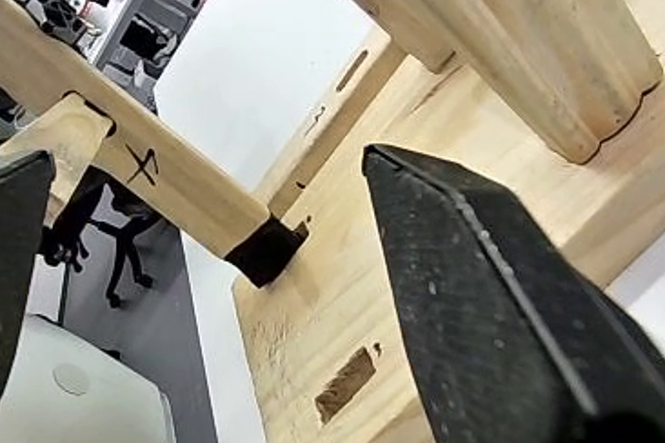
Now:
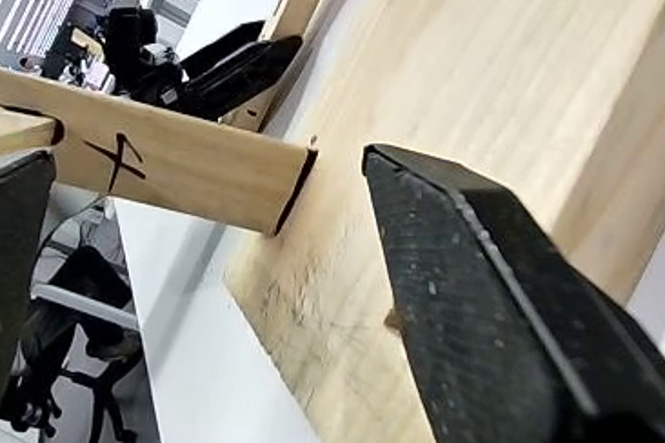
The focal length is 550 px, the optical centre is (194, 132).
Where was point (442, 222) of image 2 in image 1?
on the gripper
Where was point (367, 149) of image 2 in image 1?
on the gripper
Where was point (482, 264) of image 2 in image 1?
on the gripper
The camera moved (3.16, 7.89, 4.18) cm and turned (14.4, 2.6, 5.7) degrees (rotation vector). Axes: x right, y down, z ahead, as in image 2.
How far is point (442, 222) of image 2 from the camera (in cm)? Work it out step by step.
Same point in image 1: it moves with the camera, so can't triangulate
Depth: about 7.2 cm
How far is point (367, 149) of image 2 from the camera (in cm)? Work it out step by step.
Same point in image 1: it moves with the camera, so can't triangulate
Depth: about 10.7 cm
